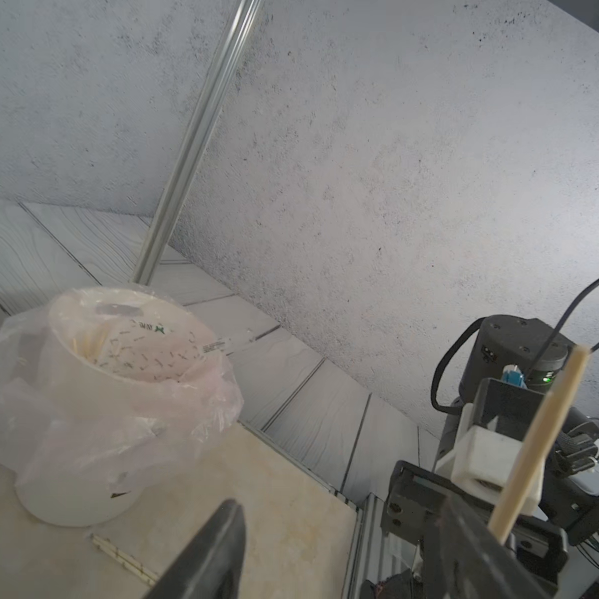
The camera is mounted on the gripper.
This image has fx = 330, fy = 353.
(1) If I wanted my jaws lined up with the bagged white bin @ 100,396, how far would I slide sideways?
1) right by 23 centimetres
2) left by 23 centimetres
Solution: 2) left by 23 centimetres
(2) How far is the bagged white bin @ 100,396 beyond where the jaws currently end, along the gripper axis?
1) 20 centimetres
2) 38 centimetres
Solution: 1) 20 centimetres
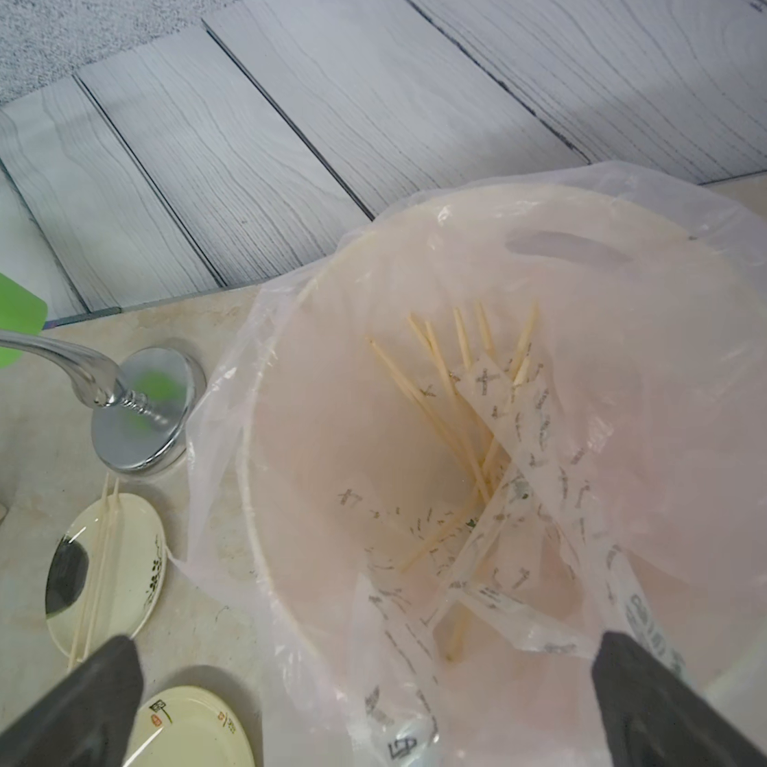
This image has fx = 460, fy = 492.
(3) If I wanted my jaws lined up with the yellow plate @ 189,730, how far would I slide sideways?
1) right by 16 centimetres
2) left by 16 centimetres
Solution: 2) left by 16 centimetres
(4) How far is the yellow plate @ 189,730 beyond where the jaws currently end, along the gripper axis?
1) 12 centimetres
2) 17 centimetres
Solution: 2) 17 centimetres
